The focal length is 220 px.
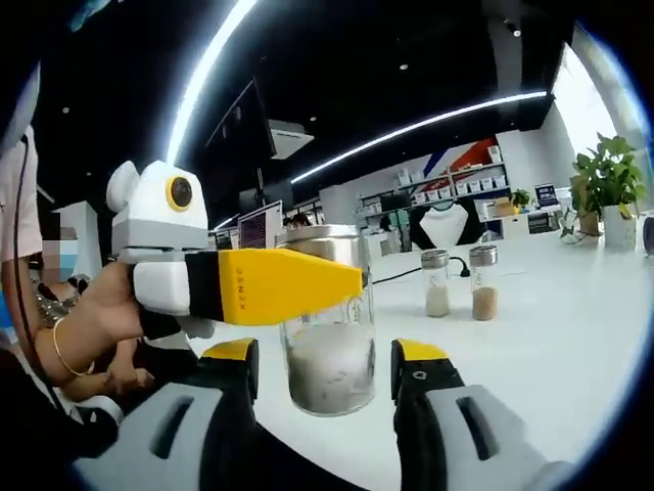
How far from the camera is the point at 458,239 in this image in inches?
42.42

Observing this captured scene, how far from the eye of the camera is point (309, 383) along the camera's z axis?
0.08 m

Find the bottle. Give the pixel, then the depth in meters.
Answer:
[327, 353], 0.076 meters

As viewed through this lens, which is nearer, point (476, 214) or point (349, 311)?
point (349, 311)

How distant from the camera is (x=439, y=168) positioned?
4500 mm

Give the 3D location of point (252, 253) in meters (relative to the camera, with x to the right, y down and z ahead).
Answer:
(-0.022, 0.003, 0.064)

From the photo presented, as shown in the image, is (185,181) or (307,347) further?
(185,181)

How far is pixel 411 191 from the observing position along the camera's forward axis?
5.01m

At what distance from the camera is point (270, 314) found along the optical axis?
64 millimetres

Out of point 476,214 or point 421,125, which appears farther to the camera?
point 421,125

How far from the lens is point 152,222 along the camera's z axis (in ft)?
0.34

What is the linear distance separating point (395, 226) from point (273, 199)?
3107 millimetres

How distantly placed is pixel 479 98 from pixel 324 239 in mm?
4461

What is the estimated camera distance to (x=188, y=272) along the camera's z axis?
0.230 ft

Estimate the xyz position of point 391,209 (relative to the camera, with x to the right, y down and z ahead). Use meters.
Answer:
(1.260, -0.662, 3.880)

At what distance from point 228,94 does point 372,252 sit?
321.1 cm

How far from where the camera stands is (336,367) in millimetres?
75

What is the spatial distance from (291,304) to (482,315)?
0.37 metres
